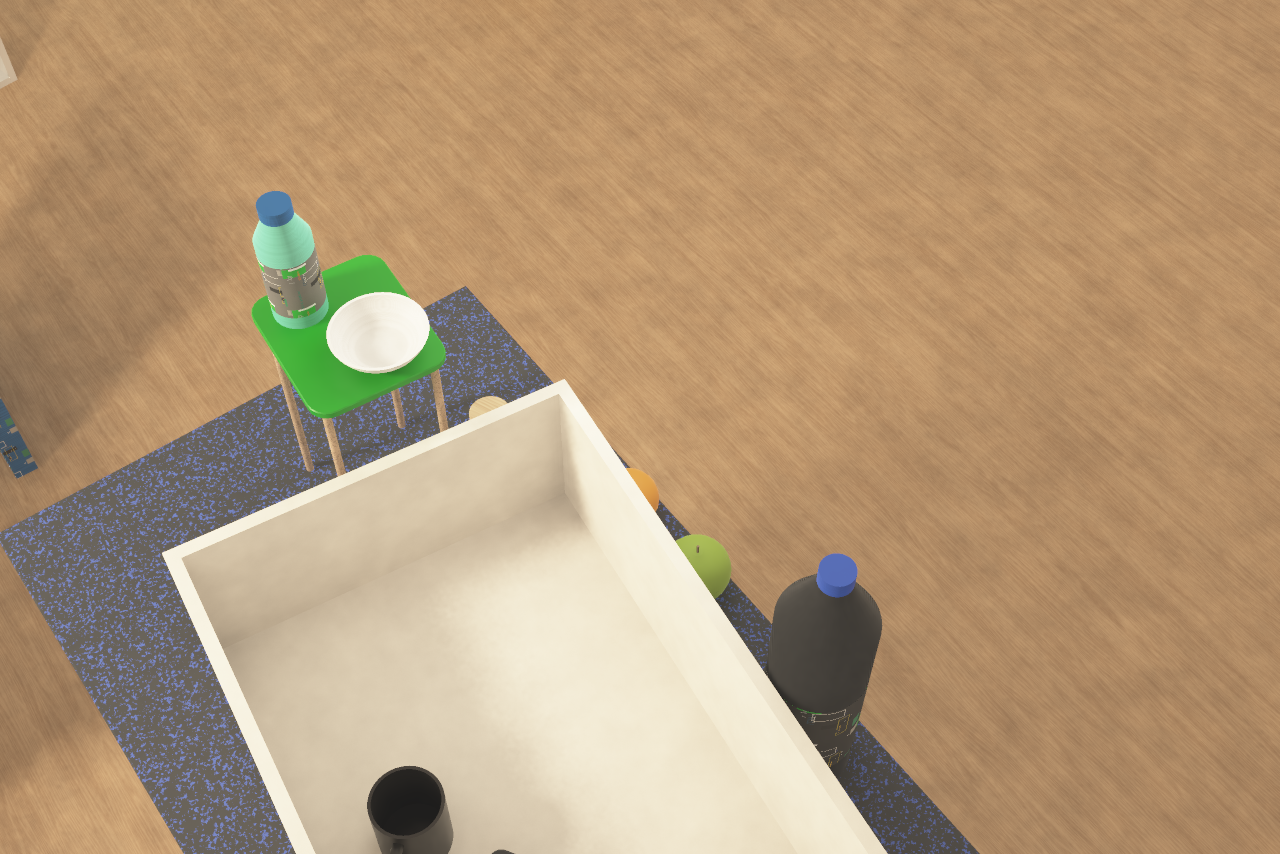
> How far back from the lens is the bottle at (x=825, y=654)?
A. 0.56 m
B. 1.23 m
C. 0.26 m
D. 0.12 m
B. 1.23 m
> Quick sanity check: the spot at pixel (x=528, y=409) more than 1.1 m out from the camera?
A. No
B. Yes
B. Yes
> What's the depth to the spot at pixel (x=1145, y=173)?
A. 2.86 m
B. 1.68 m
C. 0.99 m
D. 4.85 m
A. 2.86 m
